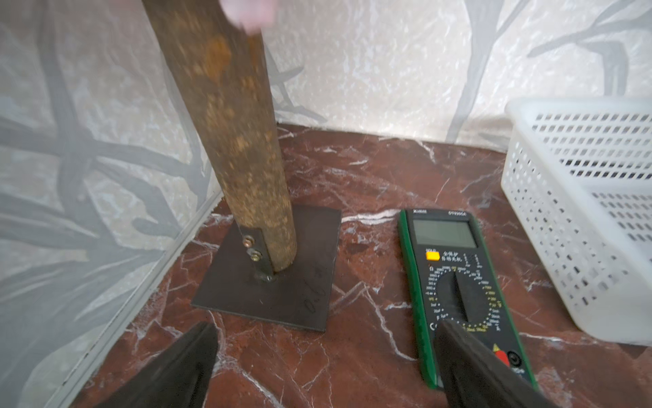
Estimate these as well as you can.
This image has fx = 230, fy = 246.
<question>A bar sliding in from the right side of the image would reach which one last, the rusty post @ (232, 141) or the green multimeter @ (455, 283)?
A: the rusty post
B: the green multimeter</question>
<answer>A</answer>
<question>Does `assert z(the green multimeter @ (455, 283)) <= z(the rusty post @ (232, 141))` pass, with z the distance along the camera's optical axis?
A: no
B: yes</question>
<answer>A</answer>
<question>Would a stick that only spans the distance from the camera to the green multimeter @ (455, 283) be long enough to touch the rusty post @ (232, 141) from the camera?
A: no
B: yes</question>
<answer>B</answer>
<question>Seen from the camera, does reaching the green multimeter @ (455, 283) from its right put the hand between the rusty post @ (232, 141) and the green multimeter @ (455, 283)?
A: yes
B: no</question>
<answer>B</answer>
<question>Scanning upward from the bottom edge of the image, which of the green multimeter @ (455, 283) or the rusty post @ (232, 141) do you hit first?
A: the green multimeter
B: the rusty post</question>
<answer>A</answer>
